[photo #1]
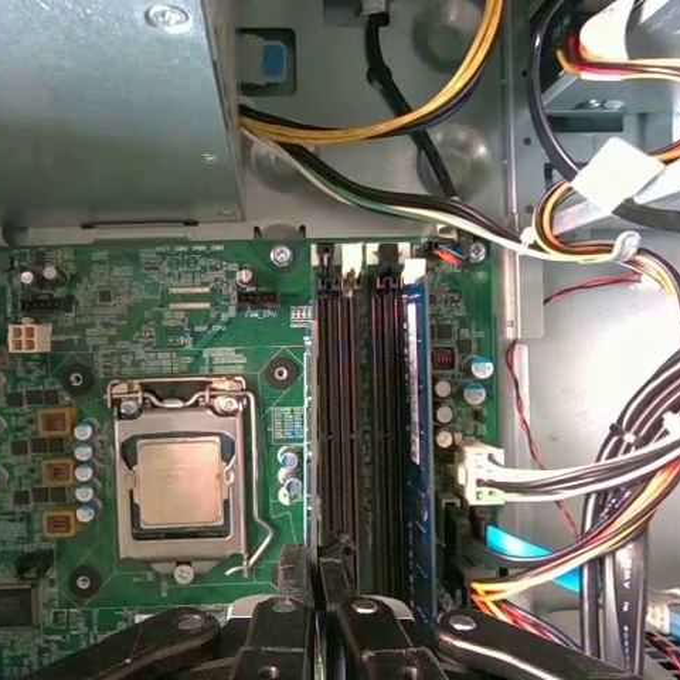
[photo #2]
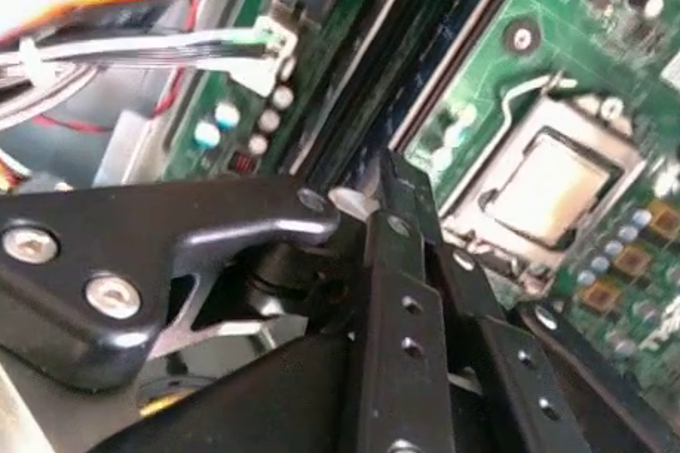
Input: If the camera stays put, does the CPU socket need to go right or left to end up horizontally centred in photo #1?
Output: Right.
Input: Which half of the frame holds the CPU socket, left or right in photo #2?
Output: Right.
